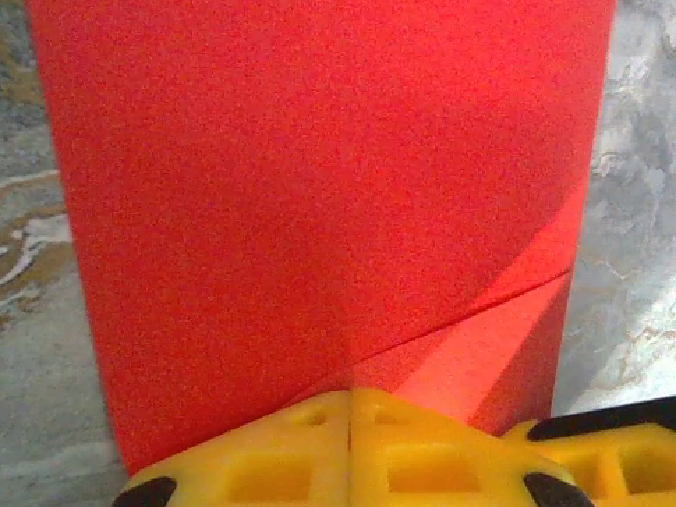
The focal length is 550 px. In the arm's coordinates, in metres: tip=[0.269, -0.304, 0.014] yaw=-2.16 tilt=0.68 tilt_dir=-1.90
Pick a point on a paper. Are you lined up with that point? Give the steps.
Paper: at (331, 130)
Where the gripper would land if lowered straight down: (344, 419)
Error right in the picture ≈ -0.004 m
Error up in the picture ≈ 0.049 m
Picture right, in the arm's axes = (cos(yaw), sin(yaw)) = (cos(-2.16), sin(-2.16)) = (-0.556, -0.831)
Picture up, in the arm's axes = (-sin(yaw), cos(yaw)) = (0.831, -0.556)
Move = error right × picture right + error up × picture up = -0.004 × (-0.556, -0.831) + 0.049 × (0.831, -0.556) = (0.043, -0.024) m
Goal = tip + move = (0.269, -0.304) + (0.043, -0.024) = (0.312, -0.328) m
Length of the move = √(0.043² + (-0.024)²) = 0.049 m
Lined up (within 0.02 m)? 0.049 ≥ 0.02, so no
